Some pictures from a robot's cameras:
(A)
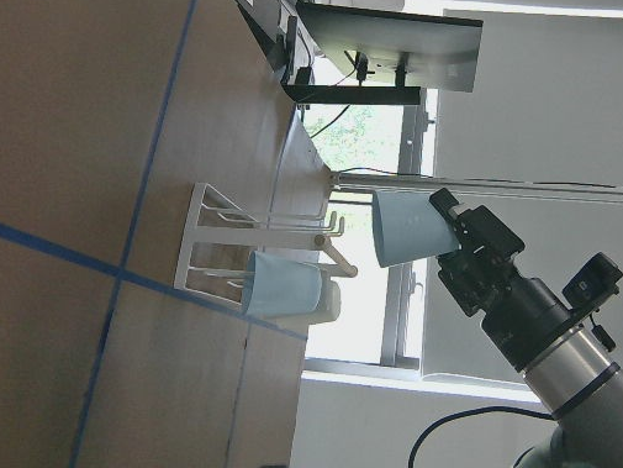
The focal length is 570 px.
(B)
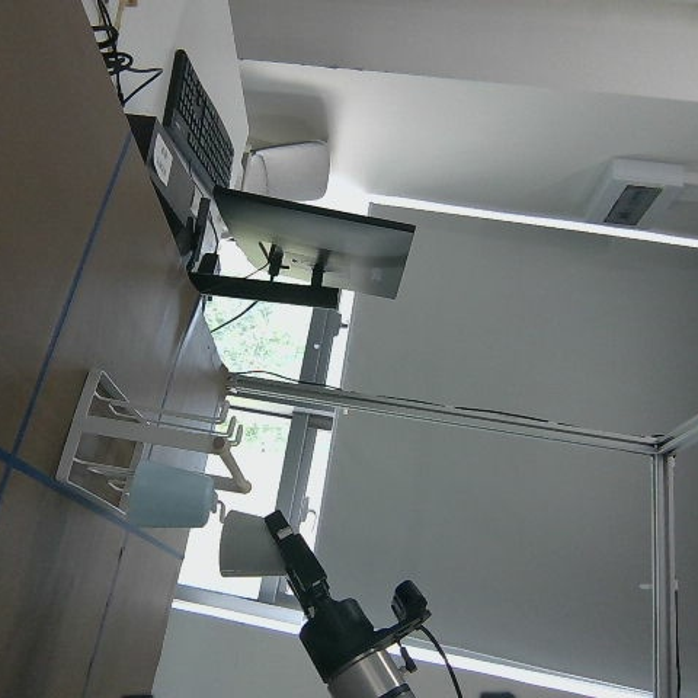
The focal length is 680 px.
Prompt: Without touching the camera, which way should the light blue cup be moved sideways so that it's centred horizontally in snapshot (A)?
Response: Left

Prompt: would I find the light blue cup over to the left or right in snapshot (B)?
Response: Left

